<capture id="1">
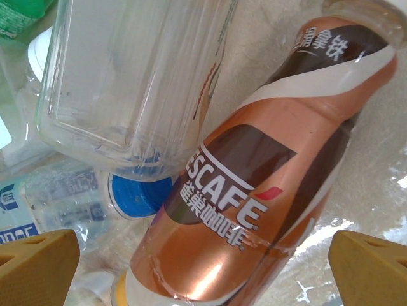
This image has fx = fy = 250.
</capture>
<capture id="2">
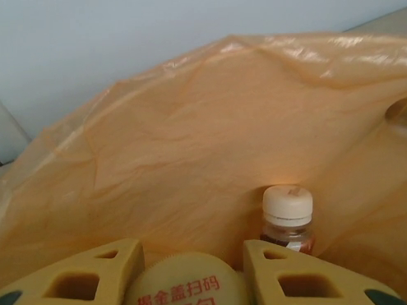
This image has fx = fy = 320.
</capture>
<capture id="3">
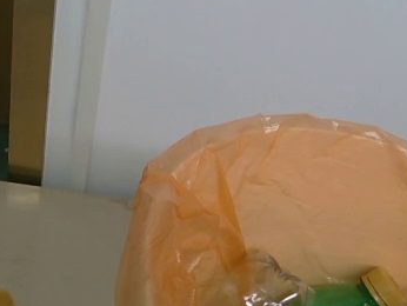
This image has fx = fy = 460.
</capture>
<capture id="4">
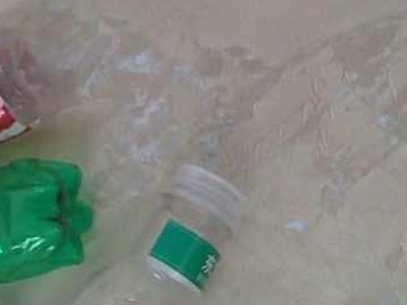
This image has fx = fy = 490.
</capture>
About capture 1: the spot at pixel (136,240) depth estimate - 177 mm
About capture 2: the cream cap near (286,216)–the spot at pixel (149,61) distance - 370 mm
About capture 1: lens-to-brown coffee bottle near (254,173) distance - 83 mm
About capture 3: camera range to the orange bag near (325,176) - 315 mm
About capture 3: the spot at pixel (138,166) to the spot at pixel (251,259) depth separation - 350 mm
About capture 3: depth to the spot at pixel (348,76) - 614 mm
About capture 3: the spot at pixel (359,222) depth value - 330 mm
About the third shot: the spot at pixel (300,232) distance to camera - 336 mm
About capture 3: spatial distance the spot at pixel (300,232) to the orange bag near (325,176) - 50 mm
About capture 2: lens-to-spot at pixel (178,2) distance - 446 mm
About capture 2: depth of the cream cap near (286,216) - 213 mm
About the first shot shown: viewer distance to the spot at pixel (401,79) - 106 mm
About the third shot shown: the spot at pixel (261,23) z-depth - 576 mm
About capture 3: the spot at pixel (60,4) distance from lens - 556 mm
